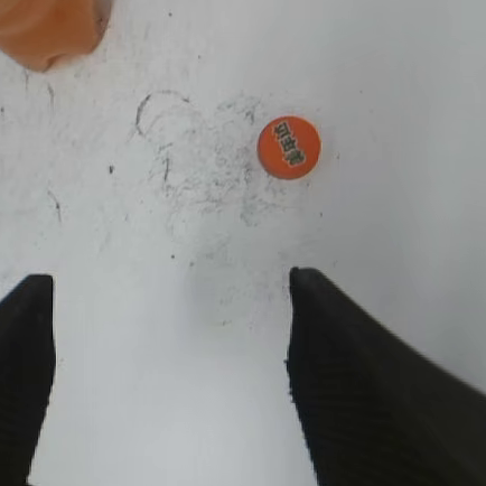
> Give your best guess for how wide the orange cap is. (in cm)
~2.8 cm
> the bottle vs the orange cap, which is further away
the orange cap
